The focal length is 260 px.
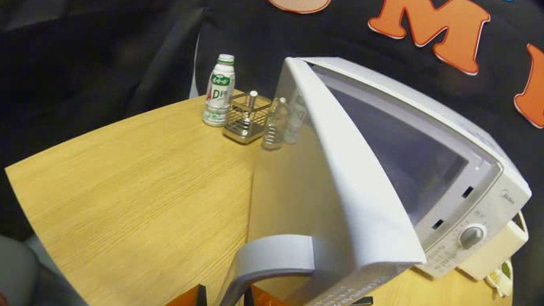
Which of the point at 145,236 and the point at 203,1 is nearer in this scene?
the point at 145,236

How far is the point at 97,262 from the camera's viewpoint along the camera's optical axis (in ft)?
0.81

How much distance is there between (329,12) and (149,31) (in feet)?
2.16

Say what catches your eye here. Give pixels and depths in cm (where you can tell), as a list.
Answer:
- tabletop (135, 205): 34.4 cm
- white microwave door (340, 165)

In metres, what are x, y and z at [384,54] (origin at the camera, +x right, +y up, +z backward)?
(0.361, 0.355, -0.705)

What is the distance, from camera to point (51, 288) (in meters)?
0.61

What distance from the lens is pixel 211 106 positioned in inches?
21.73

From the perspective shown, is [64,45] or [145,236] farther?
[64,45]

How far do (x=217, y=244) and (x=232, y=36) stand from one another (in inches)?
39.33

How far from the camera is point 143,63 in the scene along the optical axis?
888 millimetres

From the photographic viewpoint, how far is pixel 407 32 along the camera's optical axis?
24.51 inches

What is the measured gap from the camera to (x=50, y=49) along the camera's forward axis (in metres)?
0.54

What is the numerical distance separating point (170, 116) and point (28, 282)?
22.84 inches

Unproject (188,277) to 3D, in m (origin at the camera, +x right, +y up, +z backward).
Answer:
(-0.094, -0.167, -0.260)

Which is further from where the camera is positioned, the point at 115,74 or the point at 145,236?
the point at 115,74

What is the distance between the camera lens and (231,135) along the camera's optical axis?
1.790 ft

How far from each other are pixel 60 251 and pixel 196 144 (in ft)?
1.13

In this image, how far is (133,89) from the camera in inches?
35.71
